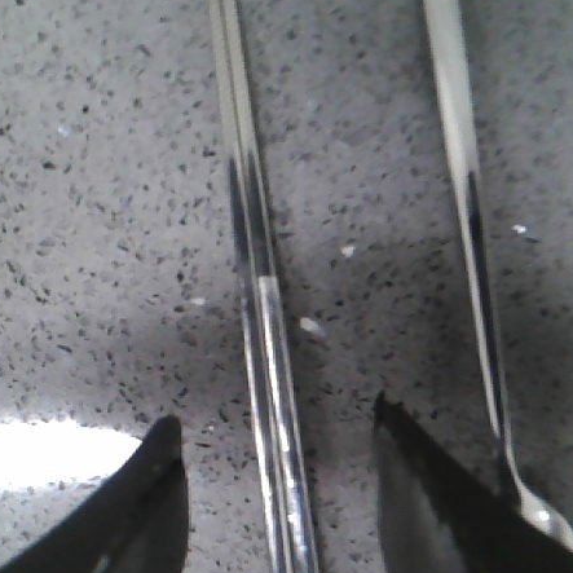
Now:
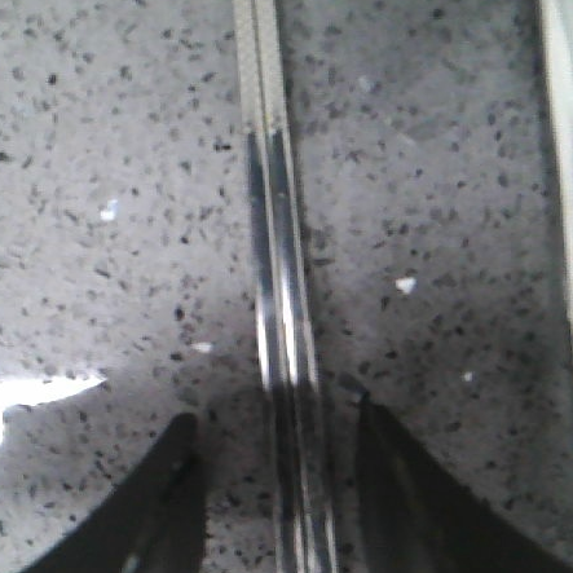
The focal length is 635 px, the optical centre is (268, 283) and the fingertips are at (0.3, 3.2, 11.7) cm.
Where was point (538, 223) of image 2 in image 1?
[442, 202]
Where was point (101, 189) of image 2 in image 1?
[121, 186]
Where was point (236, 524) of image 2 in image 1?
[226, 436]
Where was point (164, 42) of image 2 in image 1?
[165, 80]
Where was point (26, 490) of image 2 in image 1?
[67, 413]
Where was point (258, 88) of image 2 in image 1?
[233, 112]
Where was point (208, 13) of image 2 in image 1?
[196, 60]
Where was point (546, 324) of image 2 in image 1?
[453, 276]
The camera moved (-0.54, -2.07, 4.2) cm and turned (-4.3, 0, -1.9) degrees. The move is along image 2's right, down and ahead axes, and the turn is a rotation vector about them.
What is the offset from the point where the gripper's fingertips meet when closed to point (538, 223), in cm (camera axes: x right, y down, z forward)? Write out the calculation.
Same point in image 1: (442, 202)
Lens distortion: small
Without the rotation = (442, 202) rotated by (4.3, 0, 1.9) degrees = (448, 159)
Parallax in x = 448 − 538 = -90 px
Pixels from centre = 448 − 268 = 180 px
Depth = (focal length × move right − pixels from centre × move ahead) / parallax = (635 × (-0.54) − 180 × 4.2) / (-90) = (-342.9 − 756) / (-90) = -1098.9 / (-90) = 12.2 cm
Right of the camera = (x − centre x) × depth / focal length = (538 − 268) × 12.2 / 635 = 5.2 cm
Down from the camera = (y − centre y) × depth / focal length = (223 − 283) × 12.2 / 635 = -1.2 cm
From the fingertips = (right, down, depth) − fingertips = (5.2, -1.2, 12.2) − (0.3, 3.2, 11.7) = (4.9, -4.4, 0.5) cm
Is that point where the fingertips would close? no
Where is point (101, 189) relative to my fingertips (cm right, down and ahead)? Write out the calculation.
Same point in image 1: (121, 186)
Lens distortion: small
Without the rotation = (121, 186) rotated by (4.3, 0, 1.9) degrees = (123, 132)
Parallax in y = 132 − 189 = -57 px
Pixels from centre = 132 − 283 = -151 px
Depth = (focal length × move down − pixels from centre × move ahead) / parallax = (635 × (-2.07) − (-151) × 4.2) / (-57) = (-1314.45 − (-634.2)) / (-57) = -680.25 / (-57) = 11.9 cm
Right of the camera = (x − centre x) × depth / focal length = (101 − 268) × 11.9 / 635 = -3.1 cm
Down from the camera = (y − centre y) × depth / focal length = (189 − 283) × 11.9 / 635 = -1.8 cm
From the fingertips = (right, down, depth) − fingertips = (-3.1, -1.8, 11.9) − (0.3, 3.2, 11.7) = (-3.4, -5.0, 0.2) cm
Is that point where the fingertips would close? no
